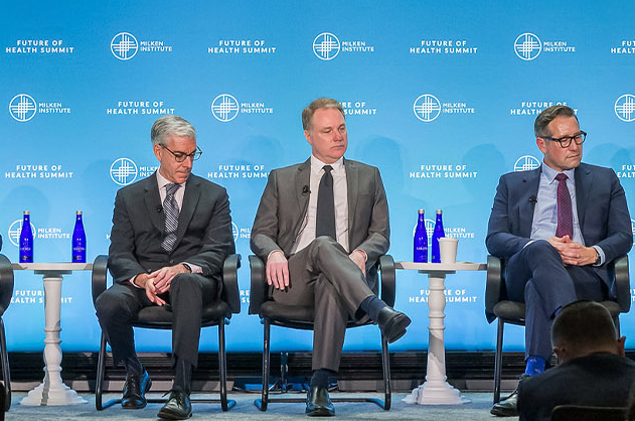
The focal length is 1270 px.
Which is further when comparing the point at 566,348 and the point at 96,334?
the point at 96,334

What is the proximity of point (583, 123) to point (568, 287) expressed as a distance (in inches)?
74.3

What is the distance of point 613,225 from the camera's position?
562cm

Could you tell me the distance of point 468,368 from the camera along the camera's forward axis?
21.7ft

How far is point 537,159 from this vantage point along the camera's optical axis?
22.2ft

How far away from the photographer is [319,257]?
207 inches

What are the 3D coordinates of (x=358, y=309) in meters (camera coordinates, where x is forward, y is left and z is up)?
(5.12, -0.17, -0.40)

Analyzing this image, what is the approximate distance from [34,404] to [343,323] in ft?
4.51

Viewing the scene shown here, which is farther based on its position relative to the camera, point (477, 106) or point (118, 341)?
point (477, 106)

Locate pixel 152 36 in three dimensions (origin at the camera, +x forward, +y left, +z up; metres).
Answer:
(6.78, 0.88, 0.92)

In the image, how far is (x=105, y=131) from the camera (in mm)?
6769

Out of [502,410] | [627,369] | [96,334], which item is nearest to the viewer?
[627,369]

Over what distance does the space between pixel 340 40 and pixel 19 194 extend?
1.90m

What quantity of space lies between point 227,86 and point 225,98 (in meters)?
0.06

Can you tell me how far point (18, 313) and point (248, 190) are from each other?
1.39 meters

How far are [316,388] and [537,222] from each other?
1369mm

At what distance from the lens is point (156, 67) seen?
22.2ft

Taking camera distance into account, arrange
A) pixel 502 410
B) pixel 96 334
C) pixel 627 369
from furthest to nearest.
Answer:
pixel 96 334
pixel 502 410
pixel 627 369

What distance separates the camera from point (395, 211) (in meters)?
6.82

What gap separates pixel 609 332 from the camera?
2825 mm

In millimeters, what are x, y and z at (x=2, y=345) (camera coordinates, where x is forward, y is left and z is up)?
(5334, 1336, -574)

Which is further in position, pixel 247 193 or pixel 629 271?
pixel 247 193

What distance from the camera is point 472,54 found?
6826mm
